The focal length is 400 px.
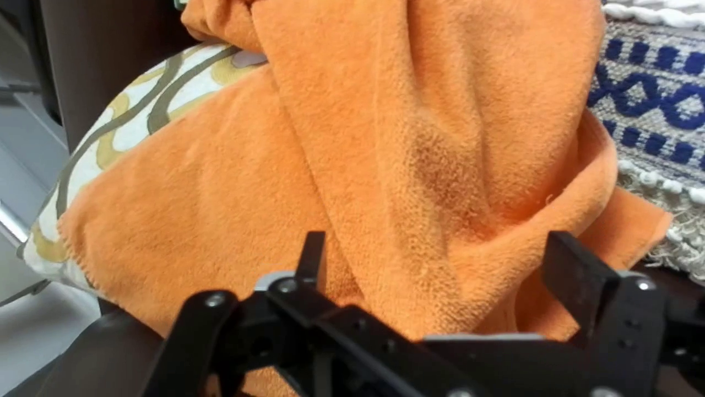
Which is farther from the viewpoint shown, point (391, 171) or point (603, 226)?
point (603, 226)

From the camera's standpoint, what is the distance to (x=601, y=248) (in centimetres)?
26.1

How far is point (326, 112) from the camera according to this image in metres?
0.243

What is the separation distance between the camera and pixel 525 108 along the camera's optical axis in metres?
0.241

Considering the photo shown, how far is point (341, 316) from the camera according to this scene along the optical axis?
9.4 centimetres

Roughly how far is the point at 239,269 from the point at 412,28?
18.3 cm

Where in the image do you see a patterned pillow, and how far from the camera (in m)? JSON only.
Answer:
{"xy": [135, 116], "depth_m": 0.365}

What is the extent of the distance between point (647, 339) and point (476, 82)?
0.182m

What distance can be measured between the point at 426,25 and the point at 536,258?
146 millimetres

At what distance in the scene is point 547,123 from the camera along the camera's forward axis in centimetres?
23.9

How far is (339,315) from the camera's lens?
95 mm

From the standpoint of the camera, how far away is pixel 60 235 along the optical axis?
35.2 centimetres

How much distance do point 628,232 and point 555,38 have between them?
0.445 ft

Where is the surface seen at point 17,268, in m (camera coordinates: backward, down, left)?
(-0.568, 0.096, 0.475)

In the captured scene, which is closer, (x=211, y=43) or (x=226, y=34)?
(x=226, y=34)

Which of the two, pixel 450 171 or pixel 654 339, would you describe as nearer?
pixel 654 339

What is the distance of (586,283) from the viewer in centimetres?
13.0

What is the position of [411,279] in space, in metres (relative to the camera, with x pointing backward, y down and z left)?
(-0.184, 0.036, -0.025)
